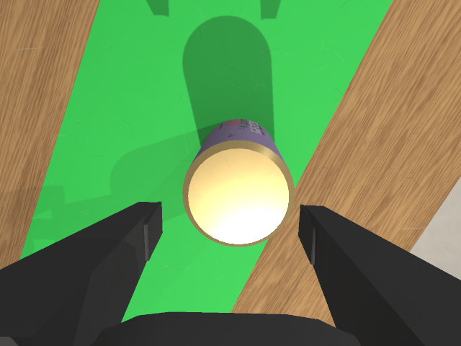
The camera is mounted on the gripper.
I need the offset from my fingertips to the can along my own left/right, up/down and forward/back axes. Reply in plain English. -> Move the gripper 0.4 cm to the right, 0.3 cm up and 4.3 cm forward.
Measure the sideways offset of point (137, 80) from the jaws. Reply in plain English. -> From here, 8.3 cm to the left.
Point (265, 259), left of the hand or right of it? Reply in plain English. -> Should be right.
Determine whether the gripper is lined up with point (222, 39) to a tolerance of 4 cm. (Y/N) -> N
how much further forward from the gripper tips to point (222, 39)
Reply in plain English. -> About 16.3 cm, forward only.
